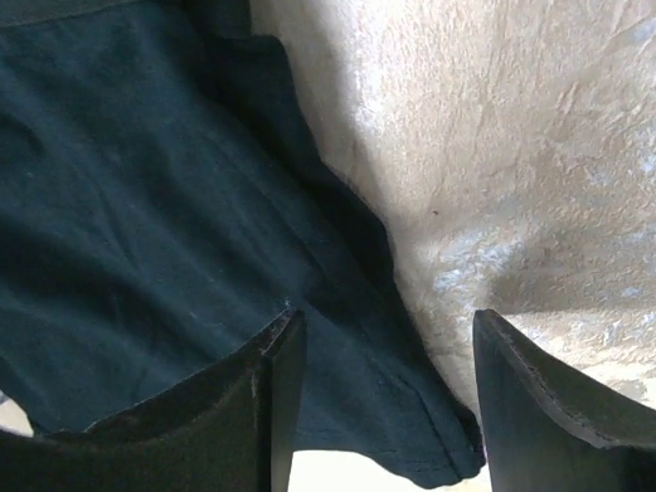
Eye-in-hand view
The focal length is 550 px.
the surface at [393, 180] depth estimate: 0.134 m.
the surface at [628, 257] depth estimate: 0.122 m.
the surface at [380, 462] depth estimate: 0.200 m.
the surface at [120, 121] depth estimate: 0.143 m.
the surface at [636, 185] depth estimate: 0.110 m.
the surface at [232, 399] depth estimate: 0.087 m.
